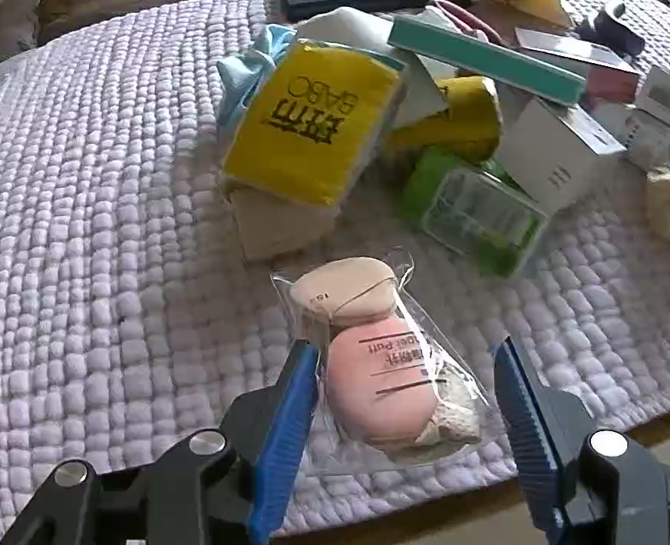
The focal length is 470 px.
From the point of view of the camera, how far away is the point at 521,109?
0.207 m

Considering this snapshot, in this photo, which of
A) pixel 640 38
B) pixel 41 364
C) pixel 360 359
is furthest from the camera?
pixel 640 38

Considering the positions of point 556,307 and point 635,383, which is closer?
point 635,383

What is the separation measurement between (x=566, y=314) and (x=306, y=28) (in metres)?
0.187

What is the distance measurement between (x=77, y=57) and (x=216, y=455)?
40.4cm

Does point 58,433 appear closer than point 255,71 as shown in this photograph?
Yes

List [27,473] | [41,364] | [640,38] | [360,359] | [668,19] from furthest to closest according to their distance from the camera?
1. [668,19]
2. [640,38]
3. [41,364]
4. [27,473]
5. [360,359]

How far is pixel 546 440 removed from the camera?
75 mm

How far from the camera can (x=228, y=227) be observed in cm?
22.3

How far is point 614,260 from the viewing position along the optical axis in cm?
19.9

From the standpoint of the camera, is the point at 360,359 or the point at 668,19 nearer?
the point at 360,359

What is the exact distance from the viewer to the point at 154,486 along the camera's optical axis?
2.68 inches

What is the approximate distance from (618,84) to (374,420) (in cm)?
23.9

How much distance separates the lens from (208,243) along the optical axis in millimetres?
218

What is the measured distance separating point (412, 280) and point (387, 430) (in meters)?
0.097

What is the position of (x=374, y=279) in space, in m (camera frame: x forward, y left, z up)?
(0.136, -0.011, -0.002)

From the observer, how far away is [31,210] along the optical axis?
23.9 cm

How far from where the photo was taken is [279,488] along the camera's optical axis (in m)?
0.080

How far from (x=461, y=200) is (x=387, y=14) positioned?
0.228 meters

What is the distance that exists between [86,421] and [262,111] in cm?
14.8

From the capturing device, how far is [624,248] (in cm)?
20.3

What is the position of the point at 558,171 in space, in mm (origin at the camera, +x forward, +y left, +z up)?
(177, -91, 42)

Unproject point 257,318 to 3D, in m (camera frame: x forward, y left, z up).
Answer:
(0.194, 0.032, -0.019)
